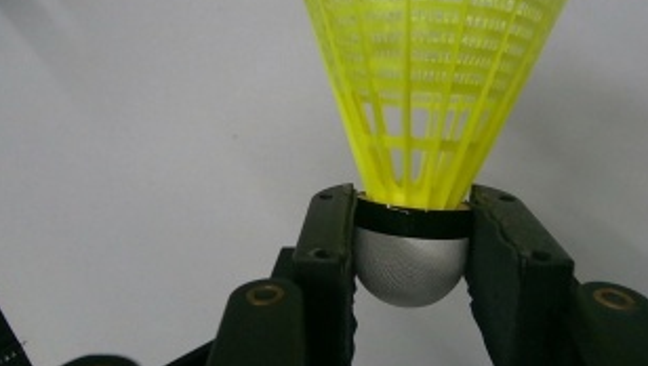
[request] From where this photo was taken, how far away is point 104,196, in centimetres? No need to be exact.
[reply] About 22 centimetres.
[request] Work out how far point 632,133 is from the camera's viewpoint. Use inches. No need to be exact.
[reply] About 6 inches.
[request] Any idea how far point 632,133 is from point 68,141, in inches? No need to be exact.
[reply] About 10 inches.
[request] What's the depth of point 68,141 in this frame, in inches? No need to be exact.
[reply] About 10 inches.
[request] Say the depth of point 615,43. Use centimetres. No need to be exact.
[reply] About 16 centimetres.
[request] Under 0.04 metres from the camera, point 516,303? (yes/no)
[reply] No.
